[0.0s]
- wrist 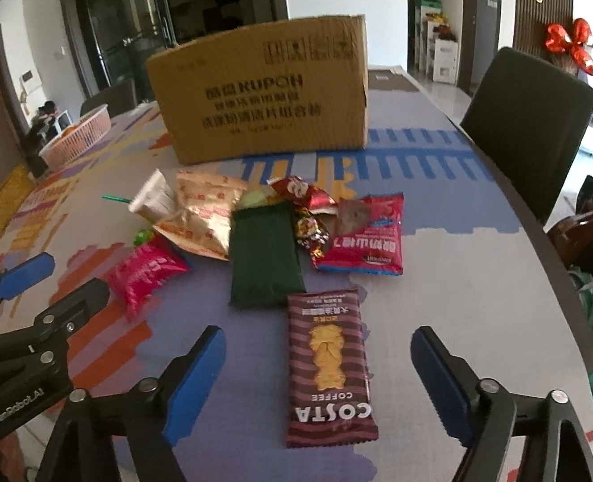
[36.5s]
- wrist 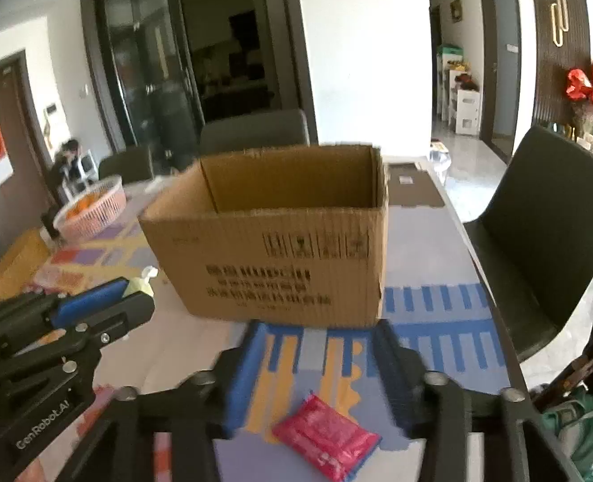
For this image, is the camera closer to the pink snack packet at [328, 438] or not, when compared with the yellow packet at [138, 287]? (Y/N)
N.
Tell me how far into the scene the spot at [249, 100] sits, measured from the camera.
About 3137 millimetres.
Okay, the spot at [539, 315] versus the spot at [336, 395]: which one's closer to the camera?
The spot at [336, 395].
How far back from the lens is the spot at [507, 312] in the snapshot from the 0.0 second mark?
About 142 millimetres.
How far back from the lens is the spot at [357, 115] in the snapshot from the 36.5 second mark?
About 1269 millimetres.
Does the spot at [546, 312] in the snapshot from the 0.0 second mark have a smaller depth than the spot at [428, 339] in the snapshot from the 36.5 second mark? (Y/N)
Y.
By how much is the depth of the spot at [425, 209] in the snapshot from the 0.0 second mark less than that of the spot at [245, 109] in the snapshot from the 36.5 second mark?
2989 millimetres.
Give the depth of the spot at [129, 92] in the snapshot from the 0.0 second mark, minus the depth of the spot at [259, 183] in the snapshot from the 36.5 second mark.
400 millimetres.
